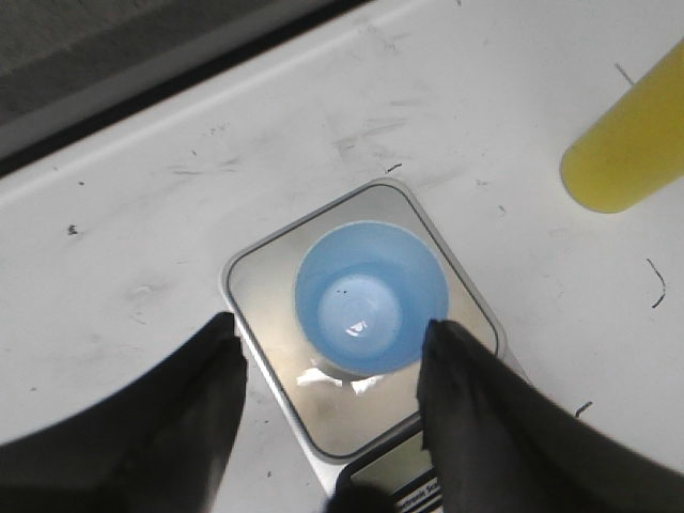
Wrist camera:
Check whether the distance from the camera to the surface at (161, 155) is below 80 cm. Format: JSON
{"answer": true}

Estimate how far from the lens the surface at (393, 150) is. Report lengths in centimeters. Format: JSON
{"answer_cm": 40.7}

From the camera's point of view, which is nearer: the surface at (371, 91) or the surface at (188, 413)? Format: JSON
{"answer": "surface at (188, 413)"}

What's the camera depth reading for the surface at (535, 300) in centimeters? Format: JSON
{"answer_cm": 37.7}

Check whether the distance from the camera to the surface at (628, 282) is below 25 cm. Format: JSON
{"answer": false}

